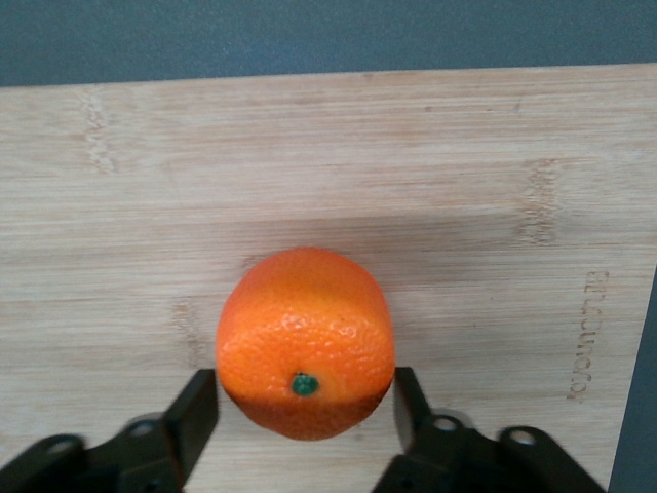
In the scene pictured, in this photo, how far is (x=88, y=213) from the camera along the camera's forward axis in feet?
0.56

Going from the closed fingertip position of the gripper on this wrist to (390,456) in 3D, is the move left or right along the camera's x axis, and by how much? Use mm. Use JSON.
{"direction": "right", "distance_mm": 41}

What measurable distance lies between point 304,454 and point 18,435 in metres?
0.15

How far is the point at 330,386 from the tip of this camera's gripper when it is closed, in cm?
4.1

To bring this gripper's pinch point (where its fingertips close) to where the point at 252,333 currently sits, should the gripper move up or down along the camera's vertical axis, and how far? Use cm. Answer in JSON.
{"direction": "up", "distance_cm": 3.6}

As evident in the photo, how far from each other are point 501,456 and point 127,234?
163 mm

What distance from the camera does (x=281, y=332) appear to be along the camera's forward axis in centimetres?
12.5

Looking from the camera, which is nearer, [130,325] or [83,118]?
[83,118]

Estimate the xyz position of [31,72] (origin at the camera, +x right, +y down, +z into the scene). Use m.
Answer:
(-0.126, -0.075, 0.166)

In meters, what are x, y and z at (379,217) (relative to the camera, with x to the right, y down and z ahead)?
(0.020, -0.014, 0.170)

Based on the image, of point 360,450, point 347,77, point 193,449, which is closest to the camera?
point 193,449

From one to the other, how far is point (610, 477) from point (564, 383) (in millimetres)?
68

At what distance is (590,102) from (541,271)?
0.07 metres

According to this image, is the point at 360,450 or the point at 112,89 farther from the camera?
the point at 360,450

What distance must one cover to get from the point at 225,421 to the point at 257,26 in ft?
0.60

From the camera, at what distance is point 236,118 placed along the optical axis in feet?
0.52

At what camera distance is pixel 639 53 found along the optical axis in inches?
6.40

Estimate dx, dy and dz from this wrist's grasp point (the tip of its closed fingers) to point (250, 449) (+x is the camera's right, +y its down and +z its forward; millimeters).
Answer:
(-32, 41, 42)

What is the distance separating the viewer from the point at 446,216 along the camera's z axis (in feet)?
0.56

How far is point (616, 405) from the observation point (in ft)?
0.65

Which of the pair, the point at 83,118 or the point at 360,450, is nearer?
the point at 83,118

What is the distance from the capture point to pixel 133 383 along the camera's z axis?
19.5 cm

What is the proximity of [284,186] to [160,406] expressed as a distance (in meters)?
0.13

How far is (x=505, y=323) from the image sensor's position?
18.3cm

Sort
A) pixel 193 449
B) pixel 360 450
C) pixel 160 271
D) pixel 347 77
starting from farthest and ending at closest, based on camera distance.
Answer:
pixel 360 450
pixel 160 271
pixel 347 77
pixel 193 449

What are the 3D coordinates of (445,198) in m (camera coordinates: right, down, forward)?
(0.048, -0.022, 0.167)

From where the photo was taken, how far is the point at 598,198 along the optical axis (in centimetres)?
16.7
